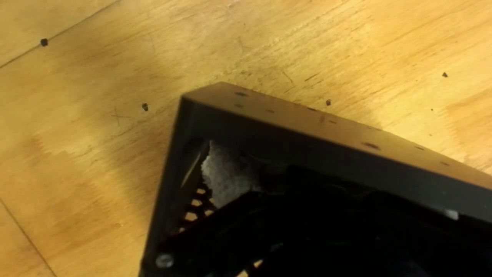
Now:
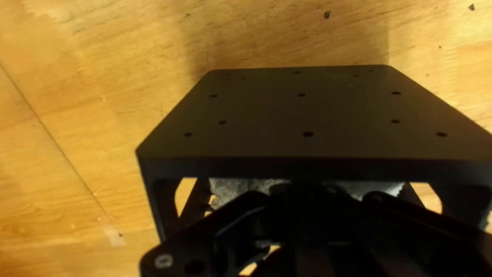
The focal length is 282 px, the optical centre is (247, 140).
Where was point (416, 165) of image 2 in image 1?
moved
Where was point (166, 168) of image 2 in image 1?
moved
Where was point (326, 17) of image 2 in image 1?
[328, 104]
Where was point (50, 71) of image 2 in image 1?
[64, 207]
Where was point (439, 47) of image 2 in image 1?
[431, 109]
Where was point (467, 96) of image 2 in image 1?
[472, 146]
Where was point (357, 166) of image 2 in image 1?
moved
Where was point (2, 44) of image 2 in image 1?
[14, 190]
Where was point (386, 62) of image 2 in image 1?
[390, 131]
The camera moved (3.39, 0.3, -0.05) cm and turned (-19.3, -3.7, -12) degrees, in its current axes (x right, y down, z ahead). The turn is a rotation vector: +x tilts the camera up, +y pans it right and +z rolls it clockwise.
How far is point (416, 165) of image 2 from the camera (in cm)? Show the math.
In image 1: it moved, so can't triangulate
Depth by eye ≈ 10.1 cm
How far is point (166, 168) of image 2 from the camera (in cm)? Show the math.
In image 1: it moved, so can't triangulate
Depth by eye ≈ 11.3 cm
